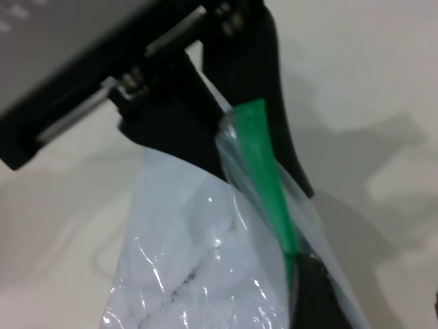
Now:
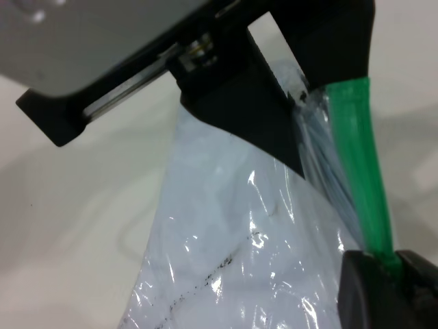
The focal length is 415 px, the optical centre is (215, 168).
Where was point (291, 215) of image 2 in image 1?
[246, 229]
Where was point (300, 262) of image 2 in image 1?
[255, 273]
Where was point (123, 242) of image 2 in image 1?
[94, 265]
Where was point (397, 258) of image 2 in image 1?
on the gripper
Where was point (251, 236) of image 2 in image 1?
[212, 251]
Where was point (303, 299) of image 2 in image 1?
[259, 308]
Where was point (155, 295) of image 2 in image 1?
[124, 314]
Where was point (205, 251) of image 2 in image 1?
[170, 269]
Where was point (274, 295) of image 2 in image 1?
[233, 306]
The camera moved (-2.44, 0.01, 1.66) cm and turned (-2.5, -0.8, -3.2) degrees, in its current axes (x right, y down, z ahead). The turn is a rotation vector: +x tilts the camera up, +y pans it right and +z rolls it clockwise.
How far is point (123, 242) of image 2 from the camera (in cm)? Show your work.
In image 1: (94, 265)
Lens distortion: small
Corrected for the turn = (94, 265) rotated by (2.5, 0.8, 3.2) degrees = (97, 239)
Parallax in x = 97 - 123 = -26 px
Pixels from centre = 97 - 215 = -118 px
Depth = (focal length * move right - pixels from centre * move ahead) / parallax = (415 * (-2.44) - (-118) * 1.66) / (-26) = (-1012.6 - (-195.88)) / (-26) = -816.72 / (-26) = 31.4 cm
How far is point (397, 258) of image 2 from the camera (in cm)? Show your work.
In image 1: it moves with the camera, so can't triangulate
Depth by eye ≈ 11.8 cm
